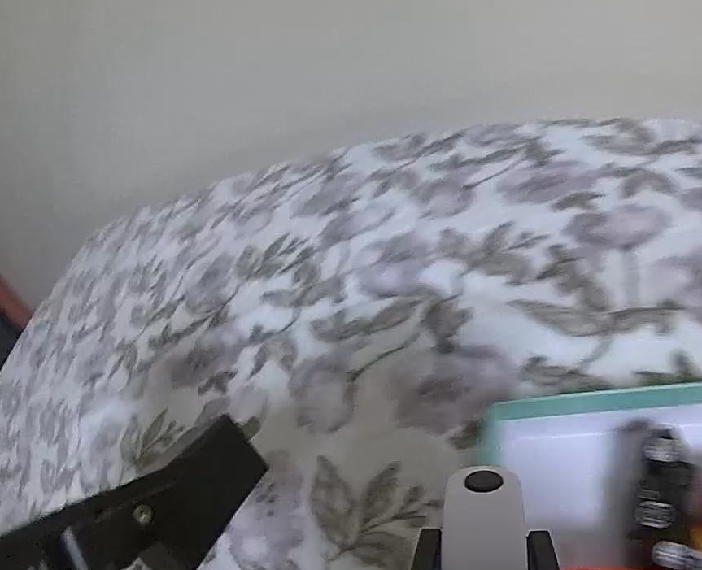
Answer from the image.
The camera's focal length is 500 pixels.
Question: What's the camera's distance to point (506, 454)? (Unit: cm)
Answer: 21.7cm

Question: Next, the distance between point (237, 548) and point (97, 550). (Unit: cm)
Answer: 20.4cm

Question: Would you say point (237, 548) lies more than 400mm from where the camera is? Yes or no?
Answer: No

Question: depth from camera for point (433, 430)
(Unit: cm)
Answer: 25.2cm

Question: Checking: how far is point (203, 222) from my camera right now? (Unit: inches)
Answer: 23.4in

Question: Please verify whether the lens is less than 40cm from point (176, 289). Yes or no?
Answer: No

